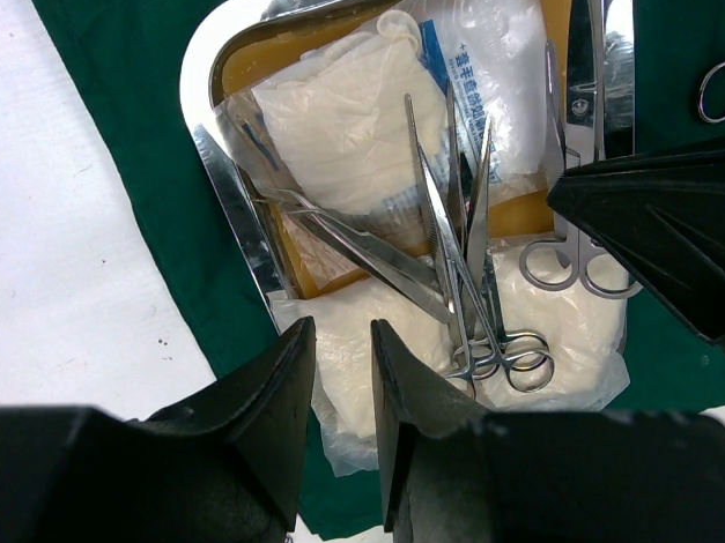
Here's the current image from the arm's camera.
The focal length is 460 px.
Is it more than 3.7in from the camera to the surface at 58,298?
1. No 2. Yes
2
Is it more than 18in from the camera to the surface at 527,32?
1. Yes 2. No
2
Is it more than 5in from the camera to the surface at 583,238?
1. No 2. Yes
2
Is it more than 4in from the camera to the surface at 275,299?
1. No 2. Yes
2
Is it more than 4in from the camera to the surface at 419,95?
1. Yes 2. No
1
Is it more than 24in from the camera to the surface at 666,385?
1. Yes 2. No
2
